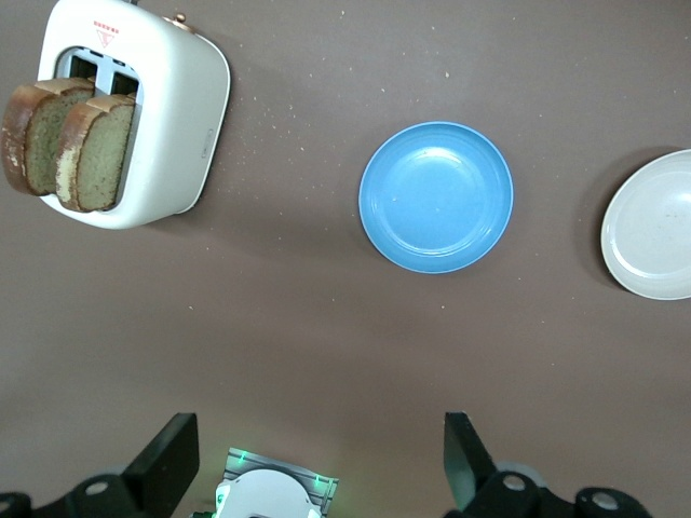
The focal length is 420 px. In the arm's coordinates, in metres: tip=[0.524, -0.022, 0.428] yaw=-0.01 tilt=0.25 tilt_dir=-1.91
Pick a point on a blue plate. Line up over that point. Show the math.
Blue plate: pixel (435, 188)
Going straight down, the gripper lands at: (366, 210)
Error right in the picture ≈ 0.092 m
Error up in the picture ≈ 0.028 m
Picture right, in the arm's axes = (cos(yaw), sin(yaw)) = (cos(-0.01), sin(-0.01)) = (1.000, -0.010)
Picture up, in the arm's axes = (-sin(yaw), cos(yaw)) = (0.010, 1.000)
Move = error right × picture right + error up × picture up = 0.092 × (1.000, -0.010) + 0.028 × (0.010, 1.000) = (0.092, 0.027) m
New position = tip + move = (0.524, -0.022) + (0.092, 0.027) = (0.616, 0.005) m
Length of the move = √(0.092² + 0.027²) = 0.096 m
Lined up before the move (within 0.02 m)? 0.096 ≥ 0.02, so no
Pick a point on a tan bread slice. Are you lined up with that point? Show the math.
Tan bread slice: pixel (37, 110)
Going straight down, the gripper lands at: (366, 210)
Error right in the picture ≈ -0.265 m
Error up in the picture ≈ 0.127 m
Picture right, in the arm's axes = (cos(yaw), sin(yaw)) = (cos(-0.01), sin(-0.01)) = (1.000, -0.010)
Picture up, in the arm's axes = (-sin(yaw), cos(yaw)) = (0.010, 1.000)
Move = error right × picture right + error up × picture up = -0.265 × (1.000, -0.010) + 0.127 × (0.010, 1.000) = (-0.264, 0.130) m
New position = tip + move = (0.524, -0.022) + (-0.264, 0.130) = (0.260, 0.108) m
Length of the move = √((-0.264)² + 0.130²) = 0.294 m
Lined up (within 0.02 m)? 0.294 ≥ 0.02, so no
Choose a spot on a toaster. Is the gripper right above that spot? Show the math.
Toaster: pixel (143, 54)
Going straight down, the gripper lands at: (366, 210)
Error right in the picture ≈ -0.202 m
Error up in the picture ≈ 0.178 m
Picture right, in the arm's axes = (cos(yaw), sin(yaw)) = (cos(-0.01), sin(-0.01)) = (1.000, -0.010)
Picture up, in the arm's axes = (-sin(yaw), cos(yaw)) = (0.010, 1.000)
Move = error right × picture right + error up × picture up = -0.202 × (1.000, -0.010) + 0.178 × (0.010, 1.000) = (-0.200, 0.180) m
New position = tip + move = (0.524, -0.022) + (-0.200, 0.180) = (0.324, 0.158) m
Length of the move = √((-0.200)² + 0.180²) = 0.269 m
Lined up (within 0.02 m)? 0.269 ≥ 0.02, so no
